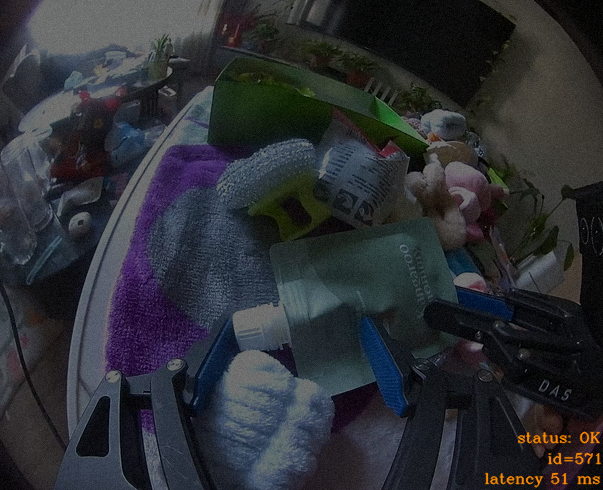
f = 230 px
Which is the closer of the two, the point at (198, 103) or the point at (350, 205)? the point at (350, 205)
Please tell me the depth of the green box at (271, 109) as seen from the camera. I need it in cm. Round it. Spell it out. nineteen centimetres
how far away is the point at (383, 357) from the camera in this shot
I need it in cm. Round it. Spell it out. eight centimetres
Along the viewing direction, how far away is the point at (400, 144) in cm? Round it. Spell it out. twenty-four centimetres
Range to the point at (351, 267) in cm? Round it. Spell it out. thirteen centimetres
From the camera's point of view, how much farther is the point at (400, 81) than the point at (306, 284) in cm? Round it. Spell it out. one hundred four centimetres
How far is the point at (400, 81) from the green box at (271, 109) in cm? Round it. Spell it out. one hundred sixty-four centimetres
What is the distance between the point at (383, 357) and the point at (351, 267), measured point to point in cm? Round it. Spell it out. six centimetres
